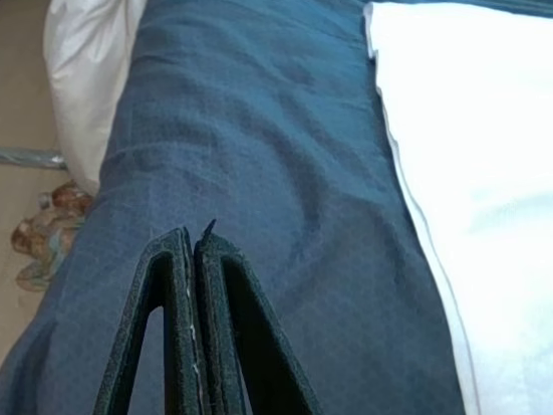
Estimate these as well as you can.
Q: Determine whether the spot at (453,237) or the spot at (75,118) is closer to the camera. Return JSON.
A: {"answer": "spot at (453,237)"}
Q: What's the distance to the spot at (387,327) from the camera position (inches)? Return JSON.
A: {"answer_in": 14.4}
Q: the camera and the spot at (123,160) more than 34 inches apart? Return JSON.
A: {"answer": false}
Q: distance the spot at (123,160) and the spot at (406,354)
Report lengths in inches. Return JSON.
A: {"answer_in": 8.7}
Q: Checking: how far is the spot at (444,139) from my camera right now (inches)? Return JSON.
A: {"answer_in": 18.3}
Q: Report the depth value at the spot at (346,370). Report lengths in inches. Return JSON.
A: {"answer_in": 13.8}
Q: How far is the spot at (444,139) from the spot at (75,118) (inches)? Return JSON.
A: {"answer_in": 32.8}
